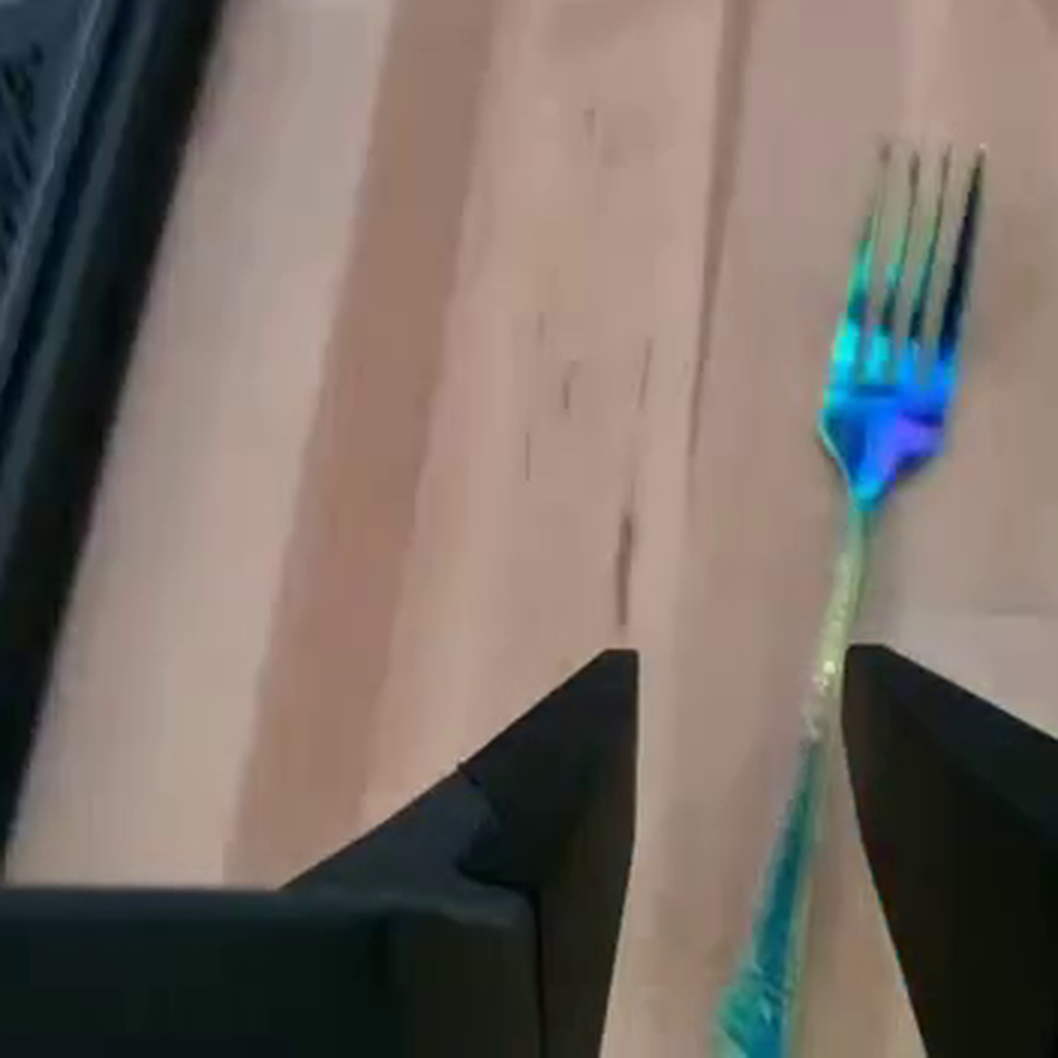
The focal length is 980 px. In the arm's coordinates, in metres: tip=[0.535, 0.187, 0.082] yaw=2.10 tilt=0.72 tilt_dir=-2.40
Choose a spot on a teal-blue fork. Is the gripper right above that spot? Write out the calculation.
Teal-blue fork: at (900, 398)
Going straight down, the gripper lands at: (791, 765)
Offset right in the image ≈ 0.024 m
Offset up in the image ≈ 0.067 m
Image right, in the arm's axes = (cos(yaw), sin(yaw)) = (cos(2.10), sin(2.10)) = (-0.505, 0.863)
Image up, in the arm's axes = (-sin(yaw), cos(yaw)) = (-0.863, -0.505)
Move = offset right · image right + offset up · image up = 0.024 · (-0.505, 0.863) + 0.067 · (-0.863, -0.505) = (-0.070, -0.013) m
Goal = tip + move = (0.535, 0.187) + (-0.070, -0.013) = (0.465, 0.174) m
Distance to move = √((-0.070)² + (-0.013)²) = 0.071 m
Lined up (within 0.02 m)? 0.071 ≥ 0.02, so no
